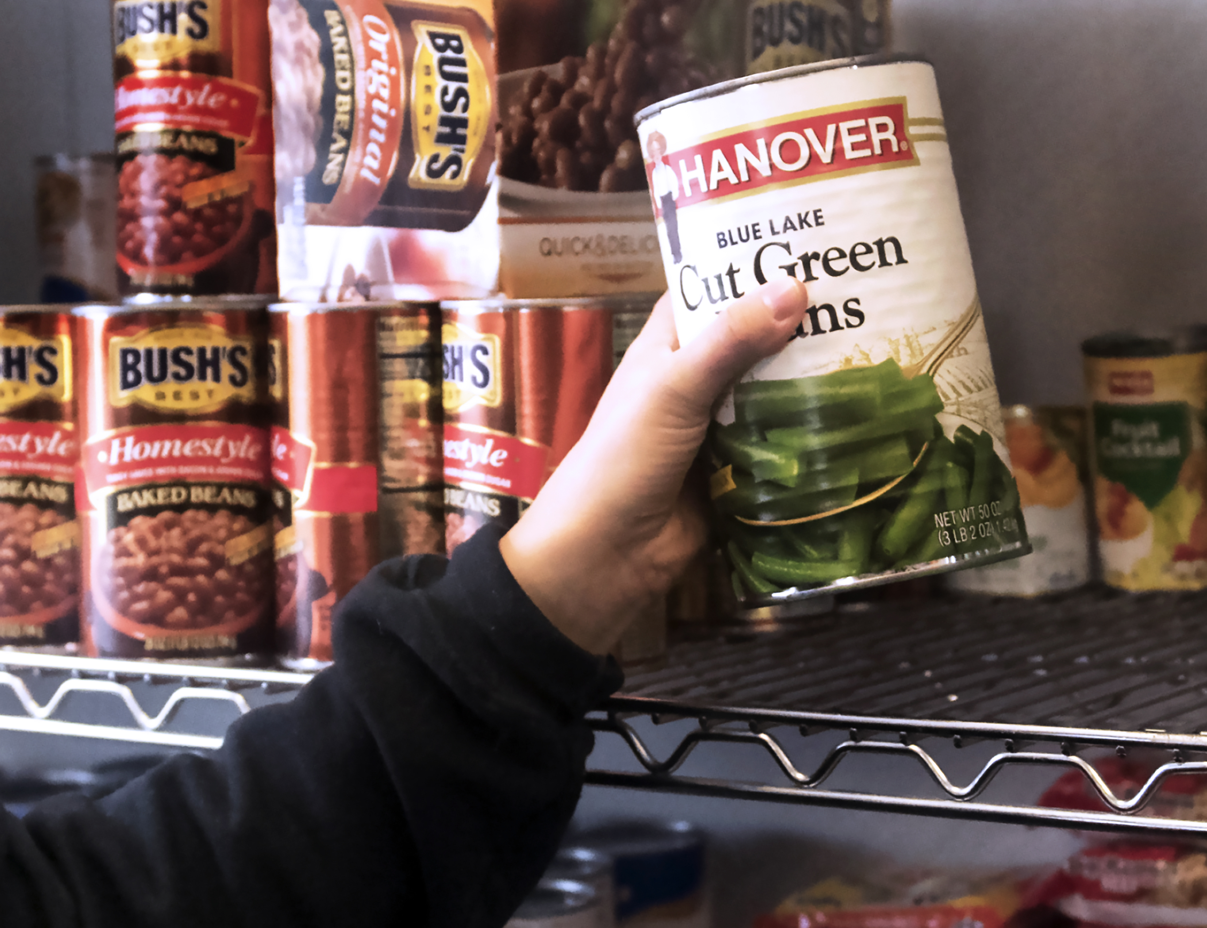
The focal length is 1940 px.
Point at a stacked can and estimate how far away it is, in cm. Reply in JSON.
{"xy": [320, 466], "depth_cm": 80.5}
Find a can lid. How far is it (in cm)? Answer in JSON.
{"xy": [773, 76], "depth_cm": 65.0}
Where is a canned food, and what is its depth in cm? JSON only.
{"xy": [864, 336], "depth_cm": 64.9}
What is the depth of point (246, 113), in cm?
86.0
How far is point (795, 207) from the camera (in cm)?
64.9
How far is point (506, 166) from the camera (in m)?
0.783
